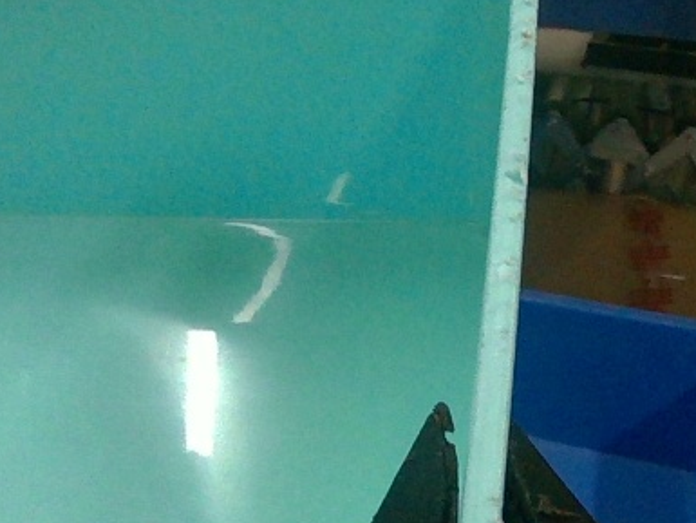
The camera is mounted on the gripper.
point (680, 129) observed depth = 115.2 centimeters
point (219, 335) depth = 19.3 centimeters
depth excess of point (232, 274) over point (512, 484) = 12.2 centimeters
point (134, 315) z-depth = 20.4 centimeters
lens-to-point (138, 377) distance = 19.5 centimeters
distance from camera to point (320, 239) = 20.0 centimeters
